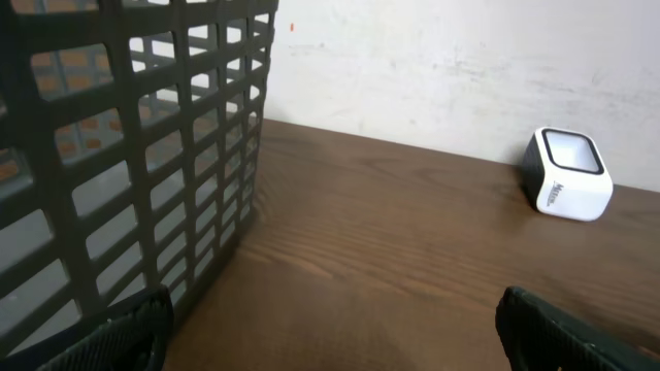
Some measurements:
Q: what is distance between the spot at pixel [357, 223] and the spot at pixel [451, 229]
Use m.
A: That's roughly 0.116 m.
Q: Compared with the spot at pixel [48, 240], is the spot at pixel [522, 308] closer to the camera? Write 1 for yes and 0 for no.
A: 1
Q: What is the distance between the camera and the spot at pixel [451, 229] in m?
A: That's 0.407 m.
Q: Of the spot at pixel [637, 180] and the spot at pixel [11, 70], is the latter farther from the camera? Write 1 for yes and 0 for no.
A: 0
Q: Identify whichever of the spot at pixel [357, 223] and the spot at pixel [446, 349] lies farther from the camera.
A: The spot at pixel [357, 223] lies farther out.
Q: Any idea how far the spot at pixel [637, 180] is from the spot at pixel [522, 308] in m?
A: Just about 0.670 m.
